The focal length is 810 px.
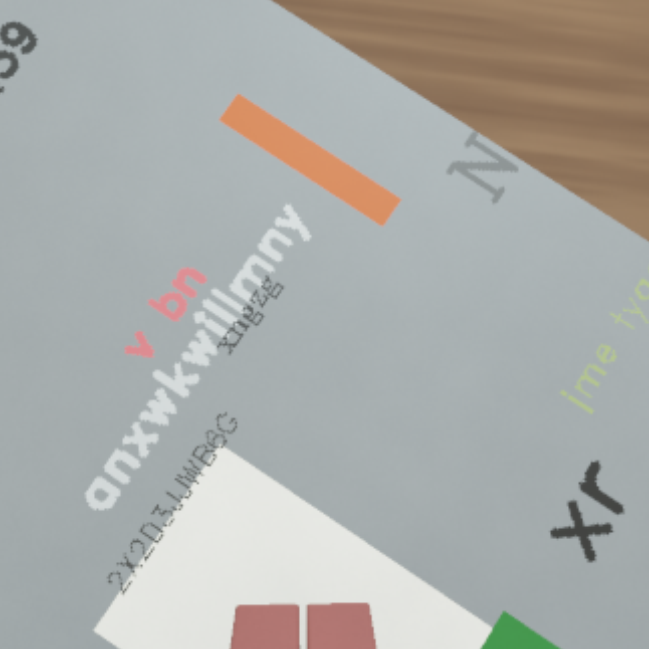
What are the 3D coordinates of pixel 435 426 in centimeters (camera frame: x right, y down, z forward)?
(1.8, 1.7, 13.6)

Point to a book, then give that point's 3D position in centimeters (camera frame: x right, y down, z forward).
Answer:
(282, 394), at (-0.7, 1.2, 13.6)

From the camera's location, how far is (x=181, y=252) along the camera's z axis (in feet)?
0.457

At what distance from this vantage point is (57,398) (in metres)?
0.134

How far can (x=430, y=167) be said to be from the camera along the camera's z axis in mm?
143

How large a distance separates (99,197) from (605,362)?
3.59 inches

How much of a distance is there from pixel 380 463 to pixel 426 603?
24 mm

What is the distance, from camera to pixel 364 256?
14.0 centimetres

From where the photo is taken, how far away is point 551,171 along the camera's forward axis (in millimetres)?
169

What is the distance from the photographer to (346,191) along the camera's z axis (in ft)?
0.465

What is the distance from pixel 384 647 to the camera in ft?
0.427

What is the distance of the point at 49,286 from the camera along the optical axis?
13.7cm

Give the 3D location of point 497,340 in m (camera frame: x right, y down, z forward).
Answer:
(0.029, 0.003, 0.139)

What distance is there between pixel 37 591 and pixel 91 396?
0.106ft
